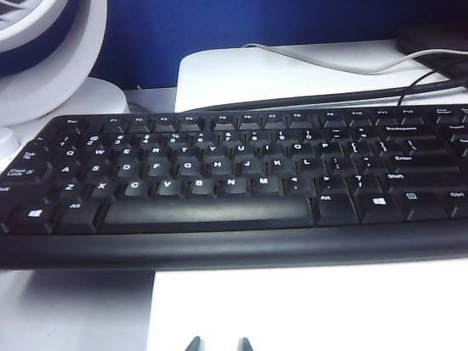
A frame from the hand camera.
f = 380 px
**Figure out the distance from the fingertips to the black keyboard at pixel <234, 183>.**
approx 0.127 metres

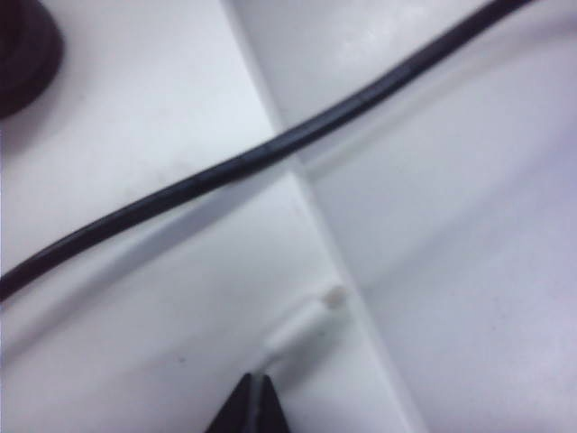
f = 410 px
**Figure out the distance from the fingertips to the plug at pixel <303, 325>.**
approx 0.022 metres

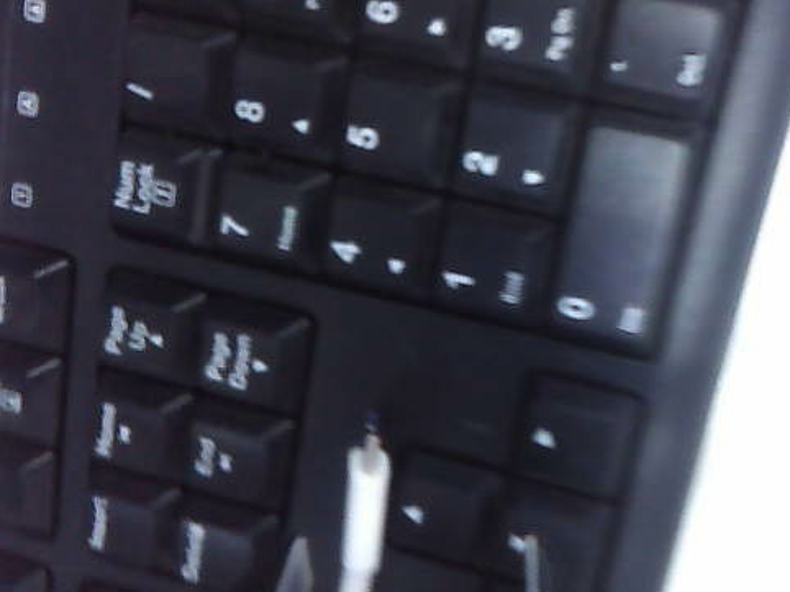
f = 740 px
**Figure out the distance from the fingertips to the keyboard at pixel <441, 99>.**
approx 0.063 metres

